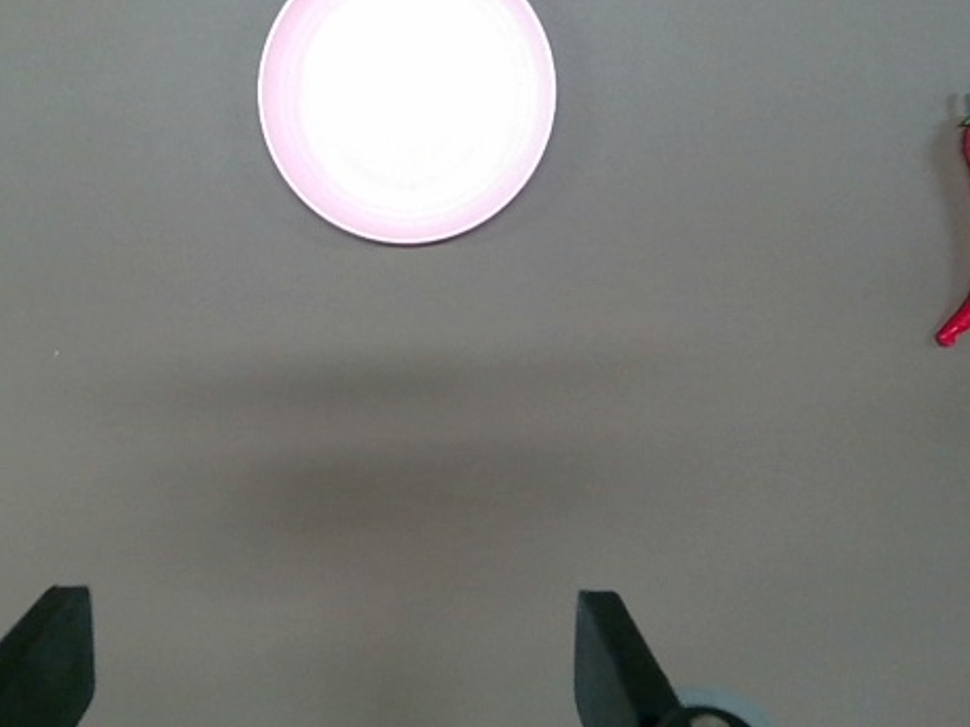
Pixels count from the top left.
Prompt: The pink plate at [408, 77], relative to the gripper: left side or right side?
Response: Right.

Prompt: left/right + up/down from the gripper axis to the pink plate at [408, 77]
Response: Right: 2.3 centimetres; up: 17.7 centimetres.

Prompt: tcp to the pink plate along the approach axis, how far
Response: 40.6 centimetres.

